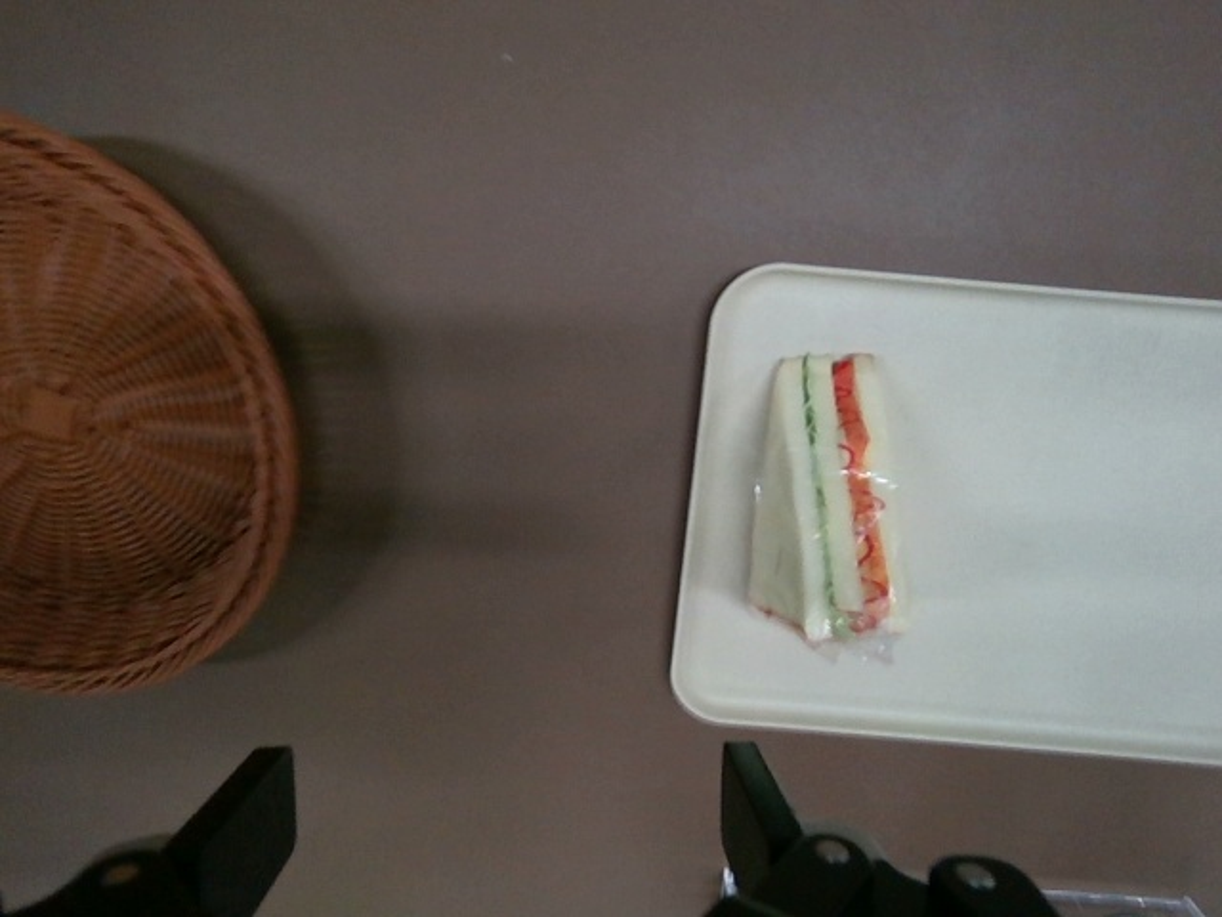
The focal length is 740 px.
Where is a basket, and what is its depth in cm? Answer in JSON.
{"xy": [125, 400], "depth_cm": 39.3}
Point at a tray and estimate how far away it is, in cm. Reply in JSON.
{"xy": [1072, 554], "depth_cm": 40.9}
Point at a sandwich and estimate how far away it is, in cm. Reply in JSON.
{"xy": [831, 497], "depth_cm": 35.9}
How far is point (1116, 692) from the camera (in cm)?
43.1
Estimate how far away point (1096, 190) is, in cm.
35.7
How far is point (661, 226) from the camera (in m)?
0.371
